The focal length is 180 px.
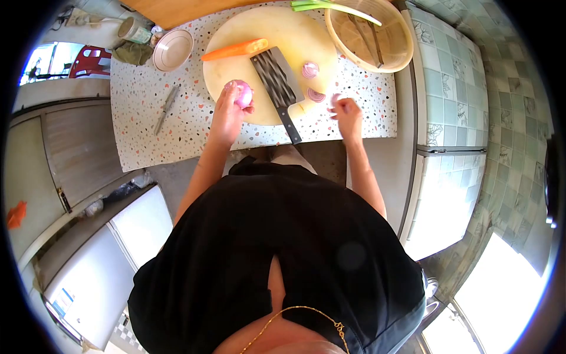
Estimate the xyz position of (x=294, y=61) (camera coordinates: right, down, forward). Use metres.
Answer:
(0.040, -0.348, 0.450)

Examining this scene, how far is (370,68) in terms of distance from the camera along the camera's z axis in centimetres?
40.4

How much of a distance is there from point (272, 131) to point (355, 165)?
305 mm

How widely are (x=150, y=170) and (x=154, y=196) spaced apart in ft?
0.951

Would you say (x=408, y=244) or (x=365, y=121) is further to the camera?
(x=408, y=244)

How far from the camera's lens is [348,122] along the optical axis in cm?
39.5

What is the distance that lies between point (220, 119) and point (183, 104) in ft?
1.098

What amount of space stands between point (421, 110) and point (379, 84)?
0.599 feet

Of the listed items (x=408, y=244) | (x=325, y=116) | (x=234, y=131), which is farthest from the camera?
(x=408, y=244)

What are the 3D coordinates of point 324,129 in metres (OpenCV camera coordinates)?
(0.149, -0.171, 0.588)

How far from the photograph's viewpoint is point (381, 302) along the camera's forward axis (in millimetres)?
135

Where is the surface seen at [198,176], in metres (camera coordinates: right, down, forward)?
(-0.170, -0.008, 0.346)

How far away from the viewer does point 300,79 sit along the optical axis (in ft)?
1.541

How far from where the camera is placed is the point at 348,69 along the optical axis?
0.509 metres

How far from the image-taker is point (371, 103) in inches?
21.80

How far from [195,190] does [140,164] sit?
499mm

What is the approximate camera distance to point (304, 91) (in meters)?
0.484

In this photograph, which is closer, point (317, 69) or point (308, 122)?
point (317, 69)

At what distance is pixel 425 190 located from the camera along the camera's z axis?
1.737 ft

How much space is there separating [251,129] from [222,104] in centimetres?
25.8

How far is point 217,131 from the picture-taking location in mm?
334

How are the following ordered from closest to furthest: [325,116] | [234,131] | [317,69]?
[234,131] → [317,69] → [325,116]
